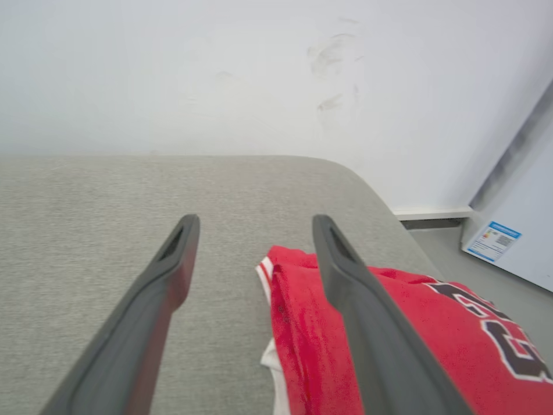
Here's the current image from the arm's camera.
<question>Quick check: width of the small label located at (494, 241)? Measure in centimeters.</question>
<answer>~11 cm</answer>
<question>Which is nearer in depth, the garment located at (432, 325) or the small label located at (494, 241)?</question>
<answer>the garment</answer>
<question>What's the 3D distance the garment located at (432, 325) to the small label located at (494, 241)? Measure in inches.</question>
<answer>~29 in</answer>
